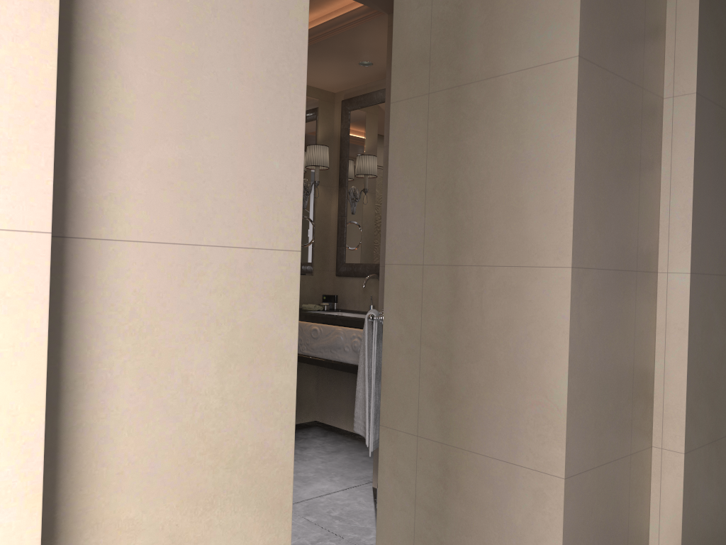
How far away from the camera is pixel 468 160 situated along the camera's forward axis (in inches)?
85.9

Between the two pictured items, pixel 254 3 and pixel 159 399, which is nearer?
pixel 159 399

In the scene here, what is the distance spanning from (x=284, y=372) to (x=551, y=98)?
50.4 inches

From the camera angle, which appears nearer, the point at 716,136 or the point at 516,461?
the point at 516,461

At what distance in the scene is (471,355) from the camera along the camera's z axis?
7.06ft

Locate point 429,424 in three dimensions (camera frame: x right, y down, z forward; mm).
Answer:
(243, 549, 2281)

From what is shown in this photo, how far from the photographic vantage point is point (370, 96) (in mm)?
4453

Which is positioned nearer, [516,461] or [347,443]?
[516,461]

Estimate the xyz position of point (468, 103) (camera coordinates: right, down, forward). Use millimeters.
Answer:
(368, -588, 2186)

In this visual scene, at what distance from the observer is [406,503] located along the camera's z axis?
7.73ft

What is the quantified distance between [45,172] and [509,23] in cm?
170

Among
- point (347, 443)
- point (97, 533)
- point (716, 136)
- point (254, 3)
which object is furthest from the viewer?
point (347, 443)

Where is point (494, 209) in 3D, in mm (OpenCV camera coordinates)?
(438, -209, 2094)

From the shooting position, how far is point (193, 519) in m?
1.07

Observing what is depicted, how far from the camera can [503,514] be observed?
2.04 metres

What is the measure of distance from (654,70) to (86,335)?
6.91 ft

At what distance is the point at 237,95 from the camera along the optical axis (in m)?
1.11

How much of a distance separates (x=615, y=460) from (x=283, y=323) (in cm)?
144

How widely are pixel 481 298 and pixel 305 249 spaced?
2668mm

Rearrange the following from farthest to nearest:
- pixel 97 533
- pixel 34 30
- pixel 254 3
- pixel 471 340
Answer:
pixel 471 340 → pixel 254 3 → pixel 97 533 → pixel 34 30

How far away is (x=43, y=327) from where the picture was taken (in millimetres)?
800

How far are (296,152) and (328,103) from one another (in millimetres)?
3727

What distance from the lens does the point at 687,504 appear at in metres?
2.23
